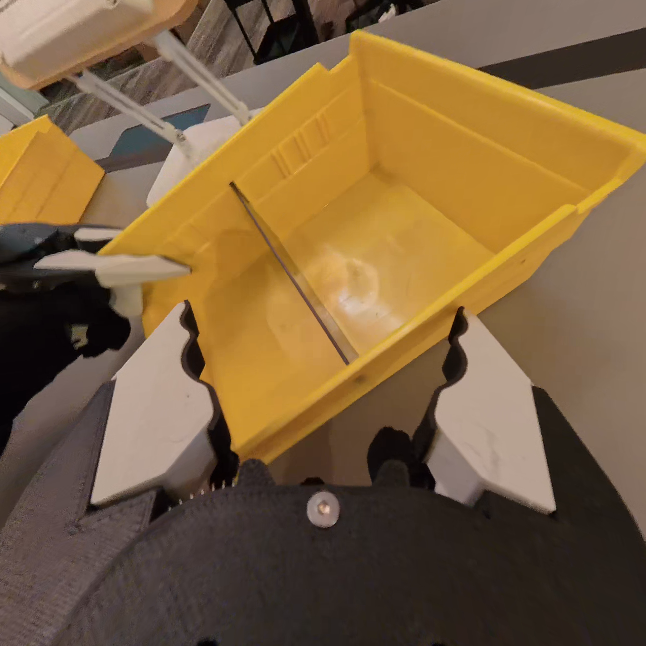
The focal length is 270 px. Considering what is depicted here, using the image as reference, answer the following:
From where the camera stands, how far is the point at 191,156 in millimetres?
421

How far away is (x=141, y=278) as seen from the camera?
22.1 centimetres

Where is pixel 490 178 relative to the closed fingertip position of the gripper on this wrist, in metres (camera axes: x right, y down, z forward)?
(0.106, -0.077, 0.019)

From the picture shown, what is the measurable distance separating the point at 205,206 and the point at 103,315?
13.3 centimetres

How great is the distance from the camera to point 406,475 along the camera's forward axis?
0.058m

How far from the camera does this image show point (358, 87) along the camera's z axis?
224 mm

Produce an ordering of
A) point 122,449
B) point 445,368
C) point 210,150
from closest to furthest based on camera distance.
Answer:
1. point 122,449
2. point 445,368
3. point 210,150

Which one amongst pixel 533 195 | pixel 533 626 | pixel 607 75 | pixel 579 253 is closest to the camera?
pixel 533 626

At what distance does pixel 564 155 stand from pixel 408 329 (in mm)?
112

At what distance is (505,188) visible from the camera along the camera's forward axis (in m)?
0.167

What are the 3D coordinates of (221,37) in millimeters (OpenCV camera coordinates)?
(-863, -2428, 2305)

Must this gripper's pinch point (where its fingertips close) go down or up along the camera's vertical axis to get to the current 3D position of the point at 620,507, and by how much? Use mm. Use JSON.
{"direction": "down", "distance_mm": 51}

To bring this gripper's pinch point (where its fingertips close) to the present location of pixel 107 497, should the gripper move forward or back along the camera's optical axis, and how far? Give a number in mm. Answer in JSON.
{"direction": "back", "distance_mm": 98}

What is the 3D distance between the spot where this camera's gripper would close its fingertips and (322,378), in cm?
9.1

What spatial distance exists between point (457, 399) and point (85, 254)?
28.0 cm

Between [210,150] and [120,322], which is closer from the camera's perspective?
[120,322]

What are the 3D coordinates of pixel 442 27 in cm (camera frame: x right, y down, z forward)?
(14.2, -35.0, 32.1)

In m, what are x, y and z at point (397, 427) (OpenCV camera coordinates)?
(0.054, 0.075, 0.195)

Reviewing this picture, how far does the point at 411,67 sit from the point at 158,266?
0.231 metres

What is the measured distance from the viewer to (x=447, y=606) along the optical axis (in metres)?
0.039

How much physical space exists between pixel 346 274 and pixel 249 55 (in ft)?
8.820

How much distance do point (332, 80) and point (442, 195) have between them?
0.124 meters

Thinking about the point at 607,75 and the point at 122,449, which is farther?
the point at 607,75

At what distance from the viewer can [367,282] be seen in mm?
237

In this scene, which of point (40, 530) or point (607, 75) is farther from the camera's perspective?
point (607, 75)

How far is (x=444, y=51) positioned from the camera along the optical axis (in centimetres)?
30.6

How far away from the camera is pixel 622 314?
0.170m
